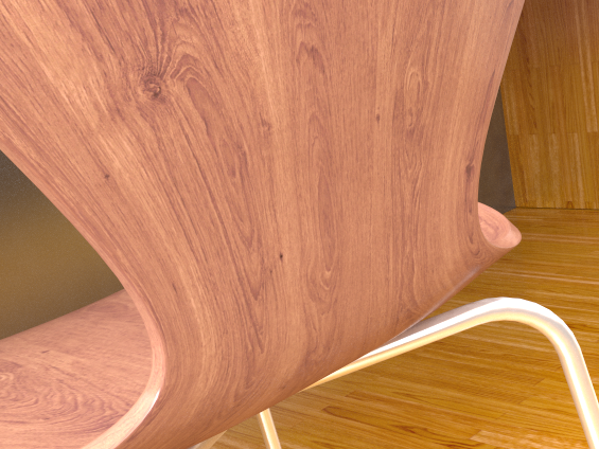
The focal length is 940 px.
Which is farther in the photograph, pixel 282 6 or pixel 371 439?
pixel 371 439

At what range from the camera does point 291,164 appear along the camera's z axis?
0.34m

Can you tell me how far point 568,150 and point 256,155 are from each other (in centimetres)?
178

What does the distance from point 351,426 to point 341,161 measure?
892 mm

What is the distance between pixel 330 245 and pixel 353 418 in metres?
0.89

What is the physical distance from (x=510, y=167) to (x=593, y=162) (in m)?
0.21

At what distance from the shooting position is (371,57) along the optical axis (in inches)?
14.1

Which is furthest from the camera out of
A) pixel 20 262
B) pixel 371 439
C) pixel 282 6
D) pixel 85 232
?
pixel 20 262

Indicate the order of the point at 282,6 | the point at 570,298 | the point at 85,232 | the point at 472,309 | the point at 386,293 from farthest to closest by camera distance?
the point at 570,298
the point at 472,309
the point at 386,293
the point at 282,6
the point at 85,232

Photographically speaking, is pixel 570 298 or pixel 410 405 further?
pixel 570 298

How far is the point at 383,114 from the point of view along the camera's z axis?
1.22ft

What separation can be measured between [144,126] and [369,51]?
10 centimetres

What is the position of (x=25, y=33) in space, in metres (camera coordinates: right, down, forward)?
(-0.08, -0.05, 0.27)

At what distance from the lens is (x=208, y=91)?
0.31 metres

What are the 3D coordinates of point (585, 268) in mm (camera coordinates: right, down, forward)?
(501, 77, 1640)

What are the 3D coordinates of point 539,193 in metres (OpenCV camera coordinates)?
(0.53, -0.07, 2.09)

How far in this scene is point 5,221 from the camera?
1325mm

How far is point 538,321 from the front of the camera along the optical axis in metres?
0.48

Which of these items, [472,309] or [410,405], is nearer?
[472,309]

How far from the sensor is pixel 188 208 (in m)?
0.32

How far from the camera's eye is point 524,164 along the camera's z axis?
2101 millimetres

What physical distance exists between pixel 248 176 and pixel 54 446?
0.15 m

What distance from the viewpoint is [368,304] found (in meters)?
0.39
